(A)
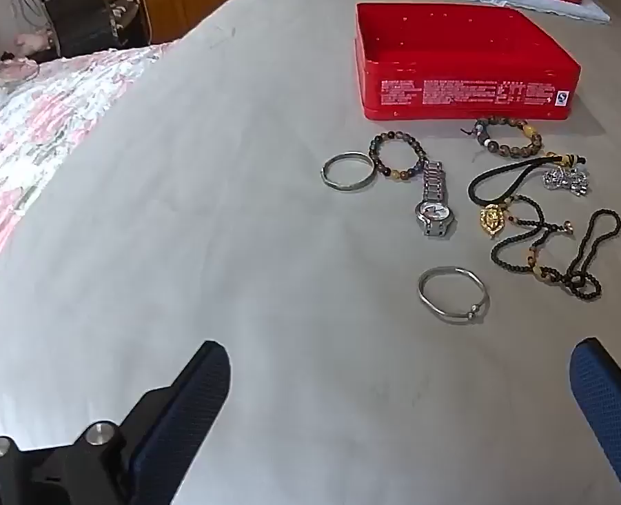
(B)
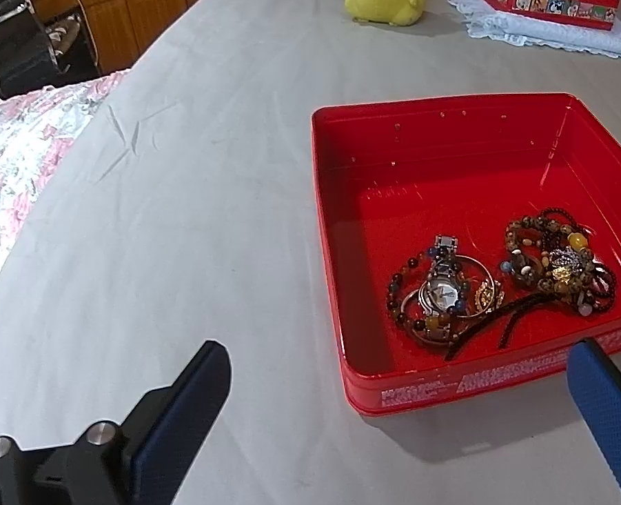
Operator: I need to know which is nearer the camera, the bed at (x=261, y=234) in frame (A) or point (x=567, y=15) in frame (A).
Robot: The bed at (x=261, y=234) in frame (A)
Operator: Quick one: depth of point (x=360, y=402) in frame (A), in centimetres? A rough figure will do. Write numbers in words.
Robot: Twenty-four centimetres
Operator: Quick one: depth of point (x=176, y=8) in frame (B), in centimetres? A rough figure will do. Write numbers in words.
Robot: One hundred ninety-one centimetres
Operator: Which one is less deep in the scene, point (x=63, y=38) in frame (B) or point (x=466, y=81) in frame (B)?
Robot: Point (x=466, y=81) in frame (B)
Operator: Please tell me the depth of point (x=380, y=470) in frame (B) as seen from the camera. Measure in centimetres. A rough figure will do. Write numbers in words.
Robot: Twenty-two centimetres
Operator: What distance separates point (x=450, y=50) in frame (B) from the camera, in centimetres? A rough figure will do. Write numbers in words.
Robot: Fifty-two centimetres
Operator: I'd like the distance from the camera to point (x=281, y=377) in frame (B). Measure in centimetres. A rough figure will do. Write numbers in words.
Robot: Twenty-six centimetres
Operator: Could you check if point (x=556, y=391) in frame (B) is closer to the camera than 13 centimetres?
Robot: No
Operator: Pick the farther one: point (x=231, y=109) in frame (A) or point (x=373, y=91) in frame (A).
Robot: Point (x=231, y=109) in frame (A)
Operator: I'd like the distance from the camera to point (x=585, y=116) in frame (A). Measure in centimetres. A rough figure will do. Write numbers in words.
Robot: Forty-one centimetres
